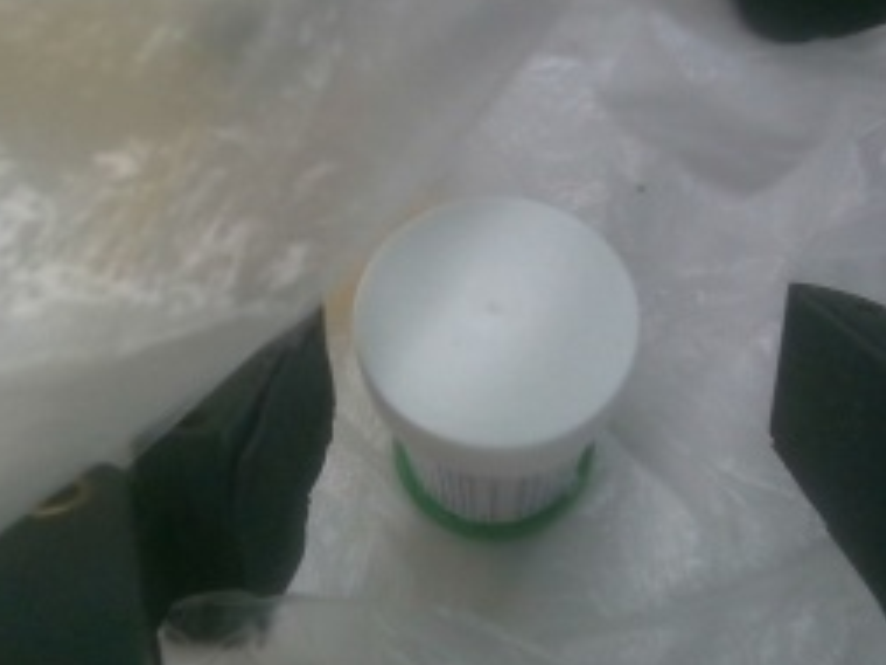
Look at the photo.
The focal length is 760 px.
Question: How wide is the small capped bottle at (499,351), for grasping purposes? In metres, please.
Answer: About 0.04 metres, judging by the image.

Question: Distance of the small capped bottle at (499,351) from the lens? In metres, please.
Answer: 0.11 metres from the camera.

